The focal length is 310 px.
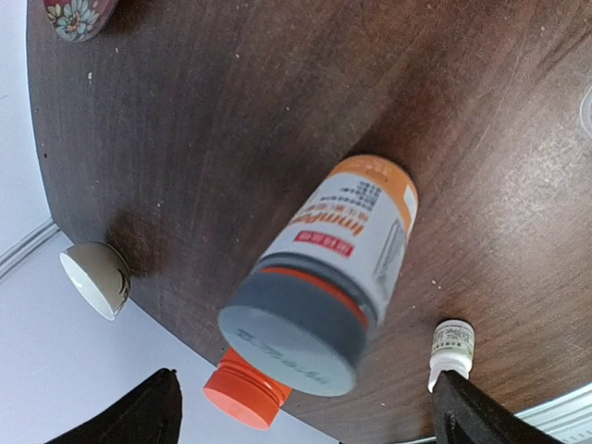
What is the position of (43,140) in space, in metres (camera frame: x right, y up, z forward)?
(-0.372, 0.129, 0.322)

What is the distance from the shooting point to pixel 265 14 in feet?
0.450

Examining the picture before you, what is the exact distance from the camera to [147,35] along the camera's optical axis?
170 mm

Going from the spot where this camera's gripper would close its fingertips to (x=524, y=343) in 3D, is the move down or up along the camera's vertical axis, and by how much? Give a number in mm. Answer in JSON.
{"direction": "down", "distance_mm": 31}

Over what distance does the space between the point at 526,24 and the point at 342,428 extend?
1.631ft

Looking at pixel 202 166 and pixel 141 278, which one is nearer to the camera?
pixel 202 166

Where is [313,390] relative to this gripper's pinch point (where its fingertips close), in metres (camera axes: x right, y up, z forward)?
(0.002, -0.005, 0.011)

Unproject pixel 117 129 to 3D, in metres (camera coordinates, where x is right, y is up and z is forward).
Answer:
(-0.169, 0.091, 0.237)

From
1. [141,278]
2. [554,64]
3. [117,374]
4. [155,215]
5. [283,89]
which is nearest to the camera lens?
[554,64]

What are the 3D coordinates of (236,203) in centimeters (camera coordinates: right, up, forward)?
(-5.0, 2.1, 22.4)

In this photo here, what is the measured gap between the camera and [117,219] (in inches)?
12.81

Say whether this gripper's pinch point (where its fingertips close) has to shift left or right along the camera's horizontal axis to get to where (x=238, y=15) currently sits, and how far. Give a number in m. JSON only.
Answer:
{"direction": "left", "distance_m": 0.038}

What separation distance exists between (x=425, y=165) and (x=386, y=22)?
0.074 metres

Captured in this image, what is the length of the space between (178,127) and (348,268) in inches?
6.88

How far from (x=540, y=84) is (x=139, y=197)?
32.4cm

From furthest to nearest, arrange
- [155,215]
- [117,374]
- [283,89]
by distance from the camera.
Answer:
[117,374], [155,215], [283,89]

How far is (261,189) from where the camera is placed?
207 mm

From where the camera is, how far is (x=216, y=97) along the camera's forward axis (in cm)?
17.9

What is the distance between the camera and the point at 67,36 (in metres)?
0.174

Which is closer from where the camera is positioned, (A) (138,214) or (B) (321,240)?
(B) (321,240)

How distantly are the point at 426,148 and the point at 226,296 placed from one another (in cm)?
24.0

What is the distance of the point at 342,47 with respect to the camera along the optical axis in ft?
0.440

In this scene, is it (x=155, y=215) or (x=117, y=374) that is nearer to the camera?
(x=155, y=215)

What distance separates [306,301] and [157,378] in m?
0.053

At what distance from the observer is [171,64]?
0.177 m

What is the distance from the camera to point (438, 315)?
8.01 inches

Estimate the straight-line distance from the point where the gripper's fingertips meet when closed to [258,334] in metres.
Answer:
0.026
